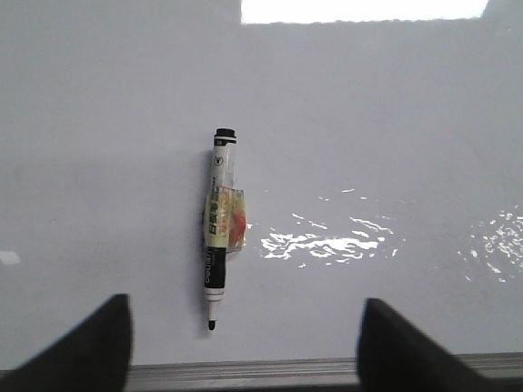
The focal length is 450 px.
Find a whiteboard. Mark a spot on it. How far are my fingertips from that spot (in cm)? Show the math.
Where the fingertips would meet: pixel (245, 327), depth ≈ 11.6 cm
Whiteboard: pixel (392, 137), depth ≈ 33.4 cm
Forward = object depth − fingertip depth = 33.4 − 11.6 = 21.8 cm
Right of the fingertips ≈ 10.8 cm
Down from the fingertips ≈ -7.9 cm
Straight-line distance = √(forward² + right² + down²) = √(21.8² + 10.8² + (-7.9)²) = 25.6 cm
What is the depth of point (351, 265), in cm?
32.9
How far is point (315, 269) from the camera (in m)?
0.326
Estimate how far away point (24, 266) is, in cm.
31.1
